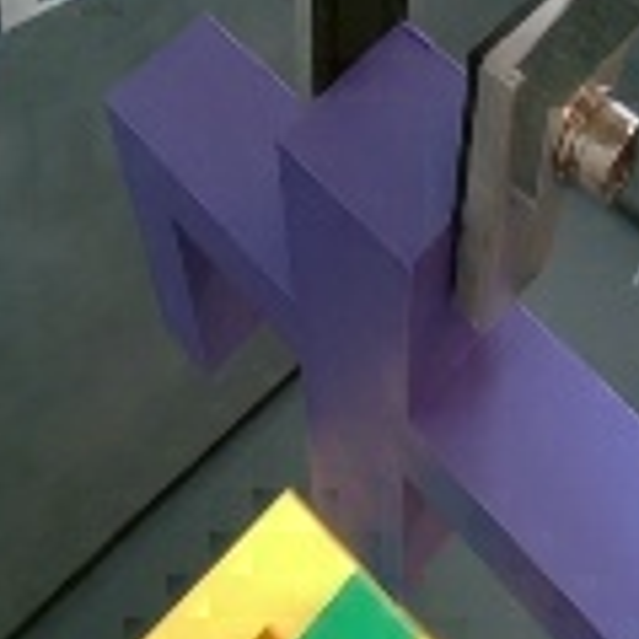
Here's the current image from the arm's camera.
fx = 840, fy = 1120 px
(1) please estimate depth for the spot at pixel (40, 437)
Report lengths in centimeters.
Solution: 45.0 cm
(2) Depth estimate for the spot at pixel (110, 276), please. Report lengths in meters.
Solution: 0.477 m
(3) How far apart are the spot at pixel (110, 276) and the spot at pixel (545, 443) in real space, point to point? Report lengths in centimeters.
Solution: 36.7 cm
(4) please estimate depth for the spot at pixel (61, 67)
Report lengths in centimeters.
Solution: 47.2 cm
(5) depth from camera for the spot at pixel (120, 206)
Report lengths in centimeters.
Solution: 48.4 cm
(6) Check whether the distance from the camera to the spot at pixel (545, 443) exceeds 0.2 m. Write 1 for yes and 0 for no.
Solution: 0
